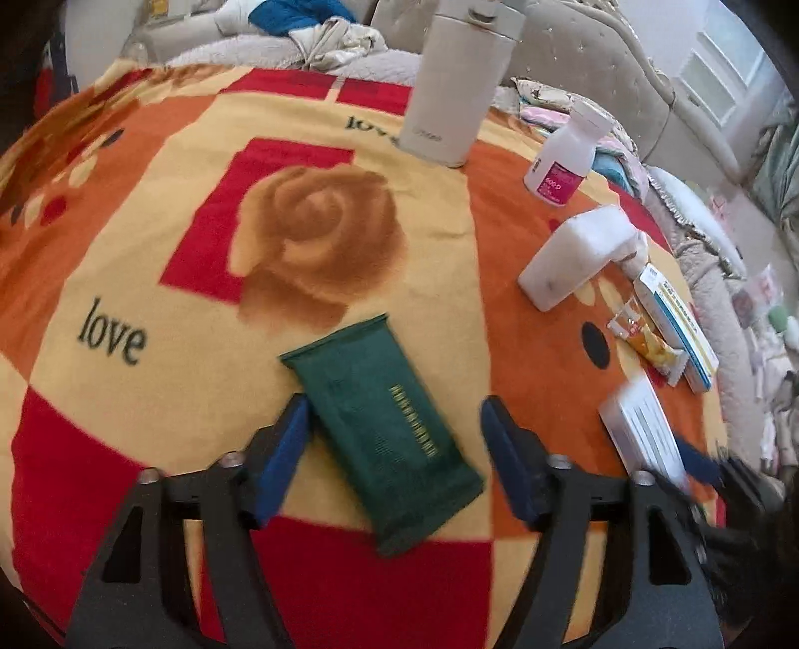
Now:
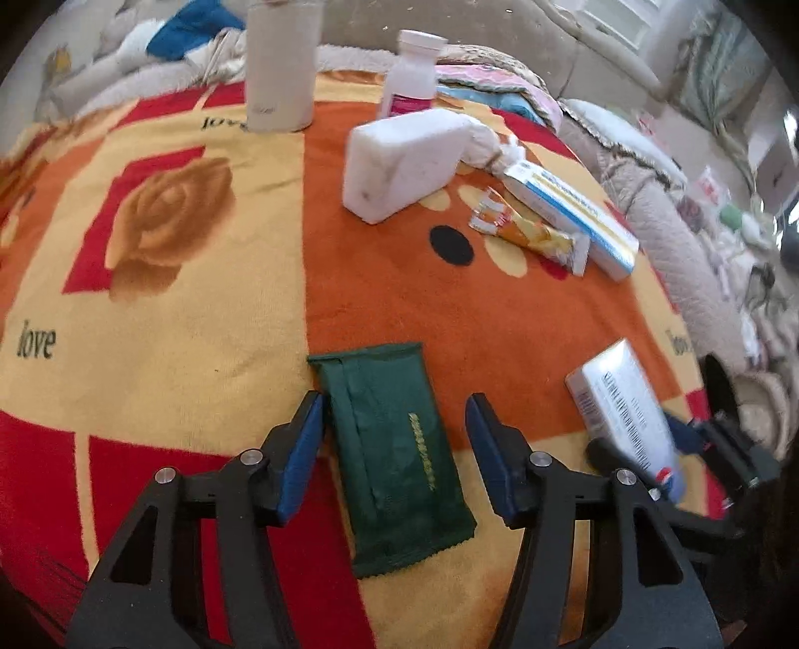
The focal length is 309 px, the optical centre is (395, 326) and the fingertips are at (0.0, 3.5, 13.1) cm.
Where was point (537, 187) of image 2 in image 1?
[660, 299]
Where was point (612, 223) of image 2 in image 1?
[703, 339]
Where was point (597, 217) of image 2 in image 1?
[695, 334]
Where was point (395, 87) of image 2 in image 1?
[557, 154]
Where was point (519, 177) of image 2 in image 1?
[649, 285]
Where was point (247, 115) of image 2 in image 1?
[401, 130]
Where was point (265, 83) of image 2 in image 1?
[438, 107]
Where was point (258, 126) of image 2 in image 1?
[415, 148]
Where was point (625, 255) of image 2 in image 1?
[707, 374]
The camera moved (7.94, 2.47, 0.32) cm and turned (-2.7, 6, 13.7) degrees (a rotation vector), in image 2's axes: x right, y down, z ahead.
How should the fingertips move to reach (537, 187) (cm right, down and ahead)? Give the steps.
Match in image 1: (660, 299)
Lens distortion: too large to triangulate
Estimated depth ~ 19.9 cm
Right of the camera ~ 10.7 cm
Down from the camera ~ -10.5 cm
From the fingertips = (right, down, depth) - fingertips = (10.7, -10.5, 19.9) - (0.0, 3.5, 13.1) = (10.7, -14.0, 6.8) cm
If I closed now, would that point be between the fingertips? no
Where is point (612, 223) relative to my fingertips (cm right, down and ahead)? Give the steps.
Match in image 1: (703, 339)
Lens distortion: noticeable, but triangulation still works here
With the camera's turn undone = (703, 339) rotated by (2.7, -6, -13.7) degrees = (639, 261)
Disparity in y = 261 - 223 = 38 px
Pixels from centre = 261 - 326 = -65 px
Depth = (focal length * move down - pixels from centre * move ahead) / disparity = (309 * 2.47 - (-65) * 0.32) / 38 = (763.23 - (-20.8)) / 38 = 784.03 / 38 = 20.6 cm
Right of the camera ~ 18.8 cm
Down from the camera ~ -8.9 cm
From the fingertips = (right, down, depth) - fingertips = (18.8, -8.9, 20.6) - (0.0, 3.5, 13.1) = (18.8, -12.4, 7.5) cm
If I closed now, would that point be between the fingertips? no
